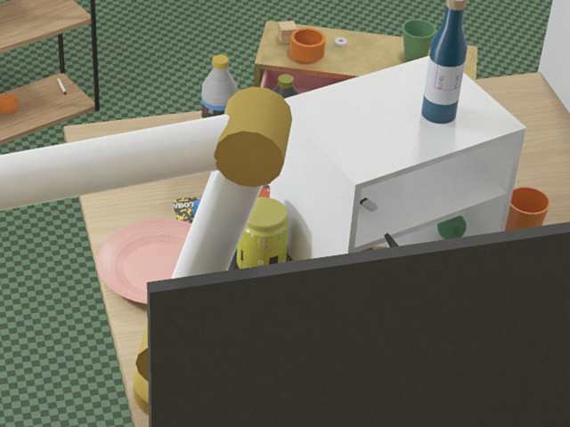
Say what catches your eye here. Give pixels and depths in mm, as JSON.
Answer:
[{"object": "bottle", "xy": [445, 67], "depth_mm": 2214}]

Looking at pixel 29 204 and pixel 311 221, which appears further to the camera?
pixel 311 221

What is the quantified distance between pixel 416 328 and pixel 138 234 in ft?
2.43

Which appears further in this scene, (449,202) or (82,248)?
(82,248)

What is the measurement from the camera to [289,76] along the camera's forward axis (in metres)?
2.67

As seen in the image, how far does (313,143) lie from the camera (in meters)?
2.24

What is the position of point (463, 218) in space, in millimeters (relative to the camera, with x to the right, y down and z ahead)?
(324, 9, 2468)

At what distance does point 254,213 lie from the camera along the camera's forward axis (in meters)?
2.34

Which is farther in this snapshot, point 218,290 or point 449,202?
point 449,202

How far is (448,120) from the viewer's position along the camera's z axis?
7.505ft

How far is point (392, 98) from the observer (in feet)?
7.67

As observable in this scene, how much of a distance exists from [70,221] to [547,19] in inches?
74.57

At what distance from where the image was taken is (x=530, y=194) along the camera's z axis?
8.097 feet

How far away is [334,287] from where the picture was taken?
177.6 cm

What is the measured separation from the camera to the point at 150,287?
1.70m

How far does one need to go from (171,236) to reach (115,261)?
4.74 inches

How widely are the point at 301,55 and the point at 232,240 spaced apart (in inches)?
67.77

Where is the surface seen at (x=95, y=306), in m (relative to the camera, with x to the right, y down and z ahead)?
(-0.486, 0.239, 3.494)
